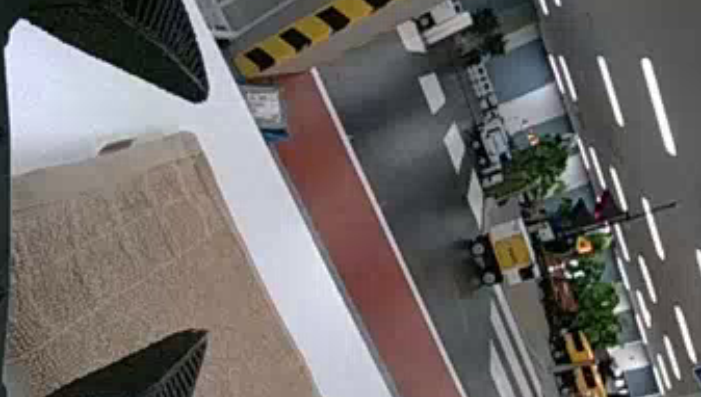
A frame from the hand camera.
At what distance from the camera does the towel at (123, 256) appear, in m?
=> 0.248
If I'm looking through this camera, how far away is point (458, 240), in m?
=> 5.032
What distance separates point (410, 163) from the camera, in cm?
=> 432.5
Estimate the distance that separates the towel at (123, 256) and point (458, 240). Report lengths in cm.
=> 499.1
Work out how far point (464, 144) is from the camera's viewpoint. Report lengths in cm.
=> 820.1
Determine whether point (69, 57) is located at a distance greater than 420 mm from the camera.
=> No
